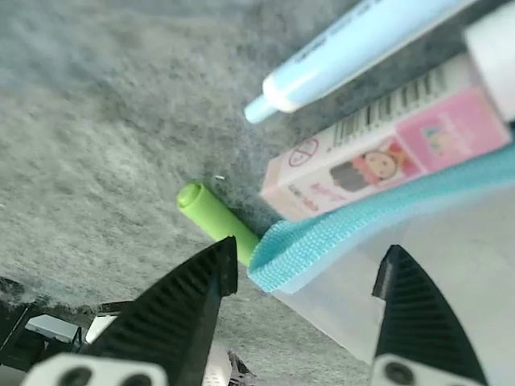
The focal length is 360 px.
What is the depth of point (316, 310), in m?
0.176
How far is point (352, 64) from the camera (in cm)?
7.6
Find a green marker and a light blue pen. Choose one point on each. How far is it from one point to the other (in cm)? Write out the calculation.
Green marker: at (211, 215), depth ≈ 12.0 cm
Light blue pen: at (354, 44), depth ≈ 7.4 cm
Difference in the image plane ≈ 5.2 cm
Depth difference = 12.0 - 7.4 = 4.6 cm
Total distance = sqrt(difference in the image plane^2 + depth difference^2) = sqrt(5.2^2 + 4.6^2) = 6.9 cm
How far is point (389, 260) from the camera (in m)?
0.119
